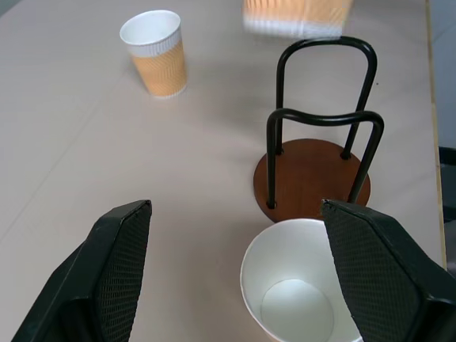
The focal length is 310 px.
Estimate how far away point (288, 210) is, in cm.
28.0
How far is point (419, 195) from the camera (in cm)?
27.3
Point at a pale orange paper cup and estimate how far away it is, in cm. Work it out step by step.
Location: (156, 60)
Opposite edges: (148, 11), (158, 96)
Apparent span = √((158 - 148)² + (96 - 11)²) = 86 px
True span ≈ 10.2 cm
Depth = focal length · true span / apparent span = 310 · 10.2 / 86 = 36.8 cm
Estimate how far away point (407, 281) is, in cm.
6.2
